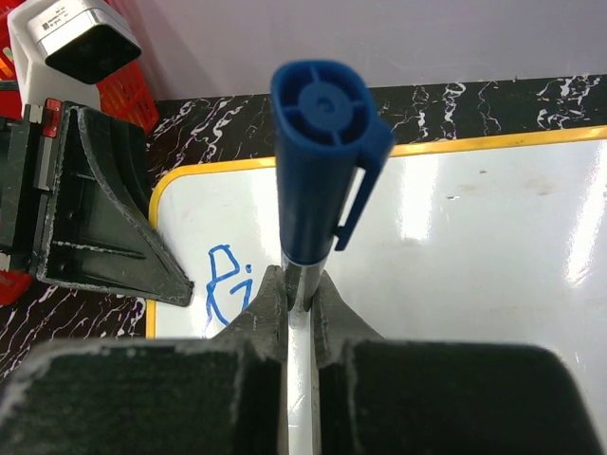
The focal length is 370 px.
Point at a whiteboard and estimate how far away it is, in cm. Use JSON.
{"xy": [477, 245], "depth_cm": 16.7}
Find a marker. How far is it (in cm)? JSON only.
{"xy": [332, 133], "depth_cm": 4.9}
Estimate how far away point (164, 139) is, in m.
0.616
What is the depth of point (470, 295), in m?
0.165
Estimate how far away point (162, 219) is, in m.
0.223
